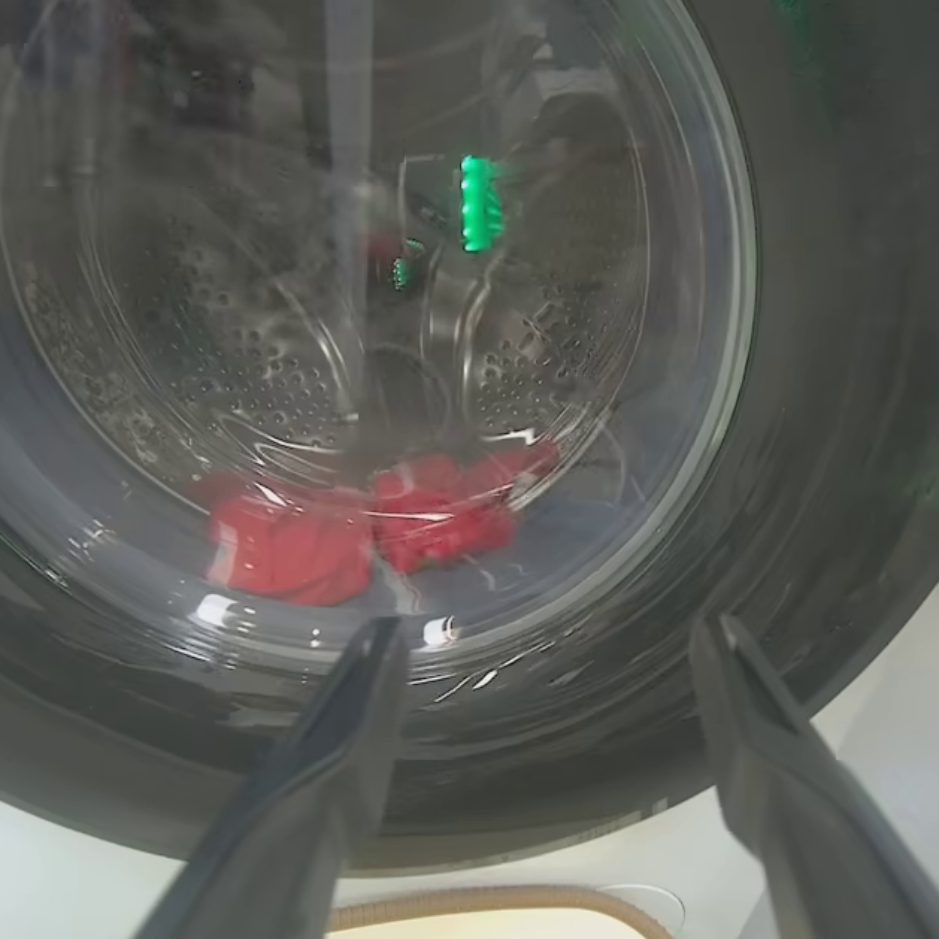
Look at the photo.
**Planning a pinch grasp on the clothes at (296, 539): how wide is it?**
0.072 metres

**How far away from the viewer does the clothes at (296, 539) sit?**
0.357 metres

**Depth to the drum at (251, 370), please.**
0.337 metres

